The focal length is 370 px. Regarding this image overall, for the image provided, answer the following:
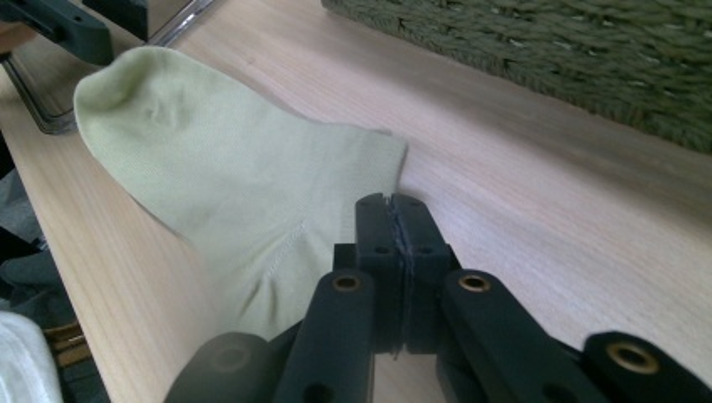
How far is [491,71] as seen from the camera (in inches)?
6.02

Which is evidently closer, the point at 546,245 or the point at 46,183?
the point at 546,245

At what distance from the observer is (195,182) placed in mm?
177

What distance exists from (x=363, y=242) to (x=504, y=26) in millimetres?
102

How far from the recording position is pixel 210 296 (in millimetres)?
151

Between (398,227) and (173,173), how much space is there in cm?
13.8

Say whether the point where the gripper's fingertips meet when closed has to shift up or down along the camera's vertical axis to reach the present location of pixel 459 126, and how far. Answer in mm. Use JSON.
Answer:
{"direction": "up", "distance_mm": 37}

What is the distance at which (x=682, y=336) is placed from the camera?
9.8 centimetres

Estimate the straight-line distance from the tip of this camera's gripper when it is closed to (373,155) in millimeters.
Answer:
50

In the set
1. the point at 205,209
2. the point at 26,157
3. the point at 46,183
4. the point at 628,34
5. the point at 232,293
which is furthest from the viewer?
the point at 26,157

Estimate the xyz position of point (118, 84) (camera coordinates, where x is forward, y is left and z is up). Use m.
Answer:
(0.191, 0.125, 0.061)

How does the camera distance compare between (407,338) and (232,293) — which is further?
(232,293)

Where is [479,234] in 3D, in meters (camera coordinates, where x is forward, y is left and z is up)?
(0.127, -0.043, -0.012)

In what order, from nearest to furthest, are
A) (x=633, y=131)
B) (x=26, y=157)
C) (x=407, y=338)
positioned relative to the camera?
(x=407, y=338), (x=633, y=131), (x=26, y=157)

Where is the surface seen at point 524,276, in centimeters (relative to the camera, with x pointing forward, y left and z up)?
(11.7, -5.5, -2.4)

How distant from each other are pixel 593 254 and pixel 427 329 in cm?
6.9

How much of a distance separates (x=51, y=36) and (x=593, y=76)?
0.23 metres

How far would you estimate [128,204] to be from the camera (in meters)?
0.19

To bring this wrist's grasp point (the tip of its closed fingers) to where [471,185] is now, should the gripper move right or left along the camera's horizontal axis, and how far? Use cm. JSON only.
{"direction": "right", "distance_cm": 3.4}

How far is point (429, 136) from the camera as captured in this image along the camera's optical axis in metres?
0.15

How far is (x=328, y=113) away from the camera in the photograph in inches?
6.89

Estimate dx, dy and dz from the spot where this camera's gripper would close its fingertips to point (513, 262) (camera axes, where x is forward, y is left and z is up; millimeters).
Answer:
(7, -43, -14)

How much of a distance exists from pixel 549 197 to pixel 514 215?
13mm

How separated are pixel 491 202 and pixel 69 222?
219 millimetres

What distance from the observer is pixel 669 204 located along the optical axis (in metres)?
0.11

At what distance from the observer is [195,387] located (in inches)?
1.96

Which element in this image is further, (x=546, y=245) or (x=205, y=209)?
(x=205, y=209)
